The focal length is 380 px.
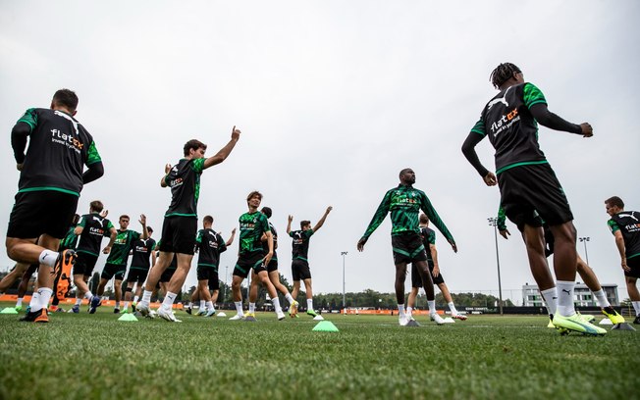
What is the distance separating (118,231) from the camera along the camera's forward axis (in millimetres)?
11562

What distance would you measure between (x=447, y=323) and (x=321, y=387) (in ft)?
25.6

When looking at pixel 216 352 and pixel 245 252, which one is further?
pixel 245 252

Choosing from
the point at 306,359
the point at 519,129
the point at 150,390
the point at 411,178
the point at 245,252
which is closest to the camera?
the point at 150,390

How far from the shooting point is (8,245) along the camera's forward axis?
412 centimetres

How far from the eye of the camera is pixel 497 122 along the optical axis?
169 inches

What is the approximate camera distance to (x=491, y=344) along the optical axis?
2.94 meters

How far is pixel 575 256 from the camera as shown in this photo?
3617 mm

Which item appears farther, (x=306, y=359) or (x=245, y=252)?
(x=245, y=252)

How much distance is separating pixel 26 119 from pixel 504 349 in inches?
208

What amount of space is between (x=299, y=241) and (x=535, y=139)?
9.62m

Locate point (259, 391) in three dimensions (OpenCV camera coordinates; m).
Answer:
(-0.21, 0.67, 1.32)

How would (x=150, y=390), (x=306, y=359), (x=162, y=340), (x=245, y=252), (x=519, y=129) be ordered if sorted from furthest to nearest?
(x=245, y=252) → (x=519, y=129) → (x=162, y=340) → (x=306, y=359) → (x=150, y=390)

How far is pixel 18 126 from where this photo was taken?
4164 millimetres

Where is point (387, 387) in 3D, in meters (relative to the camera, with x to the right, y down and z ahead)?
(0.25, 0.69, 1.40)

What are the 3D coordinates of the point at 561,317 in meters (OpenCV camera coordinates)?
(2.38, 1.15, 3.72)

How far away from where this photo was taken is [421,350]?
2555mm

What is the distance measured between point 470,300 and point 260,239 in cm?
6840

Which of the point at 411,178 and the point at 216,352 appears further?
the point at 411,178

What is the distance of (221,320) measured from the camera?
342 inches

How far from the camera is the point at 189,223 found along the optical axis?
6258 millimetres

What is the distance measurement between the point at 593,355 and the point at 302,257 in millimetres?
10777

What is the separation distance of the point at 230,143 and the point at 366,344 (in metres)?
3.74
